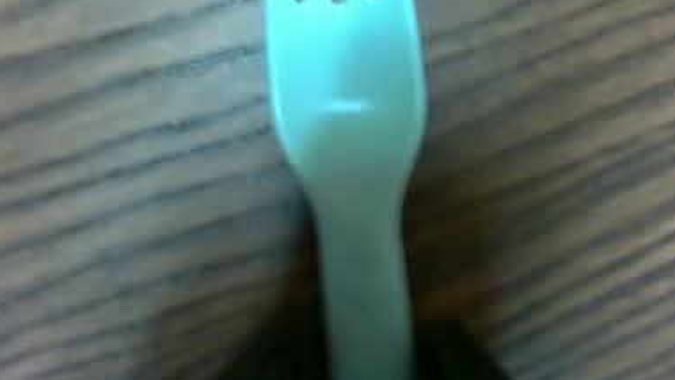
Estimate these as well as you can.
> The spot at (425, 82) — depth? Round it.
10 cm.
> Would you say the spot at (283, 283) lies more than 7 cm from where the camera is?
Yes.
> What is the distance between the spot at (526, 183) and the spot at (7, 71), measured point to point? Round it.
9 cm.
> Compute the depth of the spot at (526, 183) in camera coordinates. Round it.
10 cm.
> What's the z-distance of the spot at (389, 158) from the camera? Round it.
10 cm.
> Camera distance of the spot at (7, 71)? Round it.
10 cm.
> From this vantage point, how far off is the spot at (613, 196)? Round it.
10 cm.
